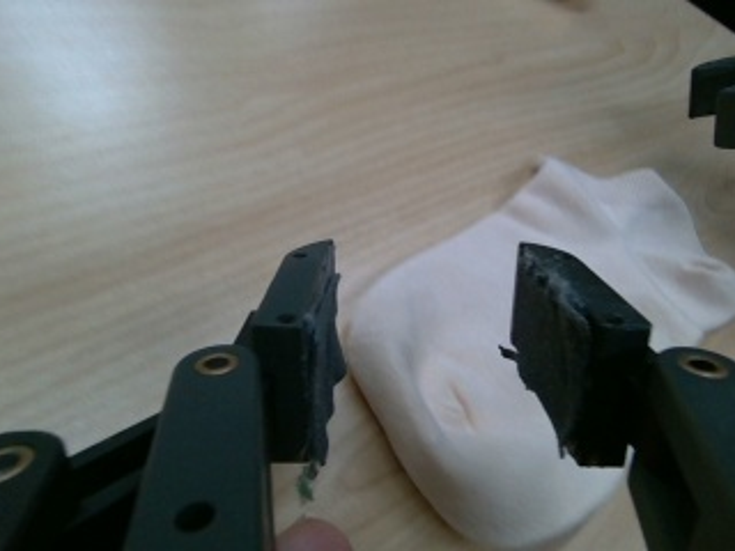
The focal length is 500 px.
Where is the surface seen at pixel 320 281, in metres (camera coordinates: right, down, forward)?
(-0.008, 0.001, 0.089)

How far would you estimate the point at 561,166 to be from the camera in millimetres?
201

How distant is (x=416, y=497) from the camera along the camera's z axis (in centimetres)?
11.9

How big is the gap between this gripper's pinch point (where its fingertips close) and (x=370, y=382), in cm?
2.7

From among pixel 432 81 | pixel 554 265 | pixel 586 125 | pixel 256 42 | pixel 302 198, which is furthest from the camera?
pixel 586 125

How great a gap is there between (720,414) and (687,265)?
0.514 ft

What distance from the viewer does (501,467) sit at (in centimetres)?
12.2

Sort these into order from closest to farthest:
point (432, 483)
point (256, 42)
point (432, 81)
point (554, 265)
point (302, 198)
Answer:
point (554, 265) < point (432, 483) < point (302, 198) < point (256, 42) < point (432, 81)

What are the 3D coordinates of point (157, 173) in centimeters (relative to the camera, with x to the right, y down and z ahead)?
(-6.4, -3.1, 15.3)

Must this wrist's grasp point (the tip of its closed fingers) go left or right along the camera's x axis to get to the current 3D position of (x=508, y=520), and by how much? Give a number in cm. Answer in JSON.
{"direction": "right", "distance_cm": 2.2}

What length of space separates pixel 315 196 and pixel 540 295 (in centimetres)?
9.6

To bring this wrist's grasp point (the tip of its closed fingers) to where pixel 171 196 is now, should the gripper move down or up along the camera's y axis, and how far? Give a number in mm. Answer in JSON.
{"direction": "up", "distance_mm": 31}

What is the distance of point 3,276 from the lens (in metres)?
0.121

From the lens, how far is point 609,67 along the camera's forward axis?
0.312 metres

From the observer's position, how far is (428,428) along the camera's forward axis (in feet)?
0.395

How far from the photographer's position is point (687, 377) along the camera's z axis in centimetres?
6.5

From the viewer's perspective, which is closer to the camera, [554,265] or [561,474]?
[554,265]

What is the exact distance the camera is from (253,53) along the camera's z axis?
20.6 cm

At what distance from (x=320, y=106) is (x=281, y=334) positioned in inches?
5.70

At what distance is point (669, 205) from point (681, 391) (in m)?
0.182

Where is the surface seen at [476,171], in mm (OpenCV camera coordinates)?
(45, -43, 203)

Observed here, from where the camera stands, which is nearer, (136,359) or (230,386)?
(230,386)

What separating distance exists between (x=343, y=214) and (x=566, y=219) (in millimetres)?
90

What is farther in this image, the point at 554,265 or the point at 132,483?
the point at 554,265

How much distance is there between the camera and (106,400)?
11.2 centimetres

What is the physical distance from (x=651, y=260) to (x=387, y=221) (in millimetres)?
106

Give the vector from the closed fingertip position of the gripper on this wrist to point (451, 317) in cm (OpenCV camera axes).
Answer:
(1.4, 0.5, 3.7)
